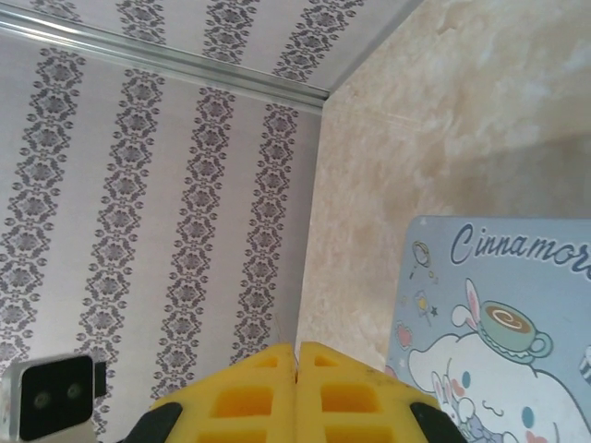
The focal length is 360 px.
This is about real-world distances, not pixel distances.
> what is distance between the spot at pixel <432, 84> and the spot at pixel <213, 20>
roughly 14.8 in
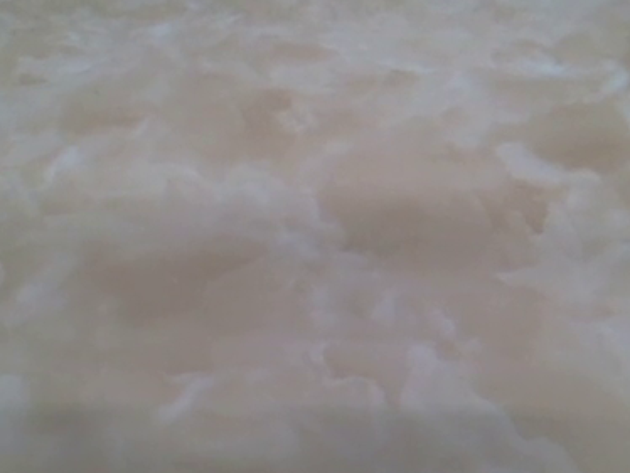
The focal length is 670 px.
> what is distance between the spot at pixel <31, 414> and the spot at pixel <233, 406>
roughly 2.1 in
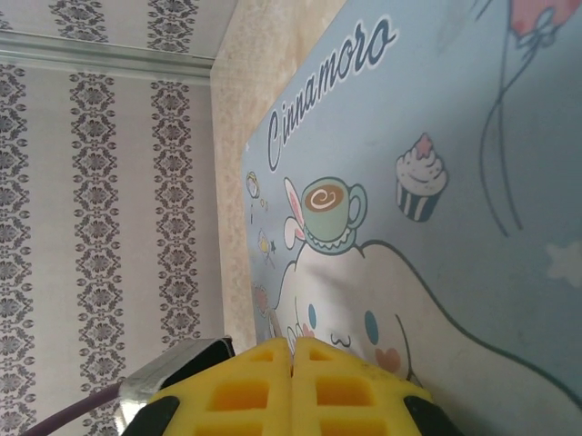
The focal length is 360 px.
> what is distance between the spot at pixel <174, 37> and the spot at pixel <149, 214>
roughly 12.3 in
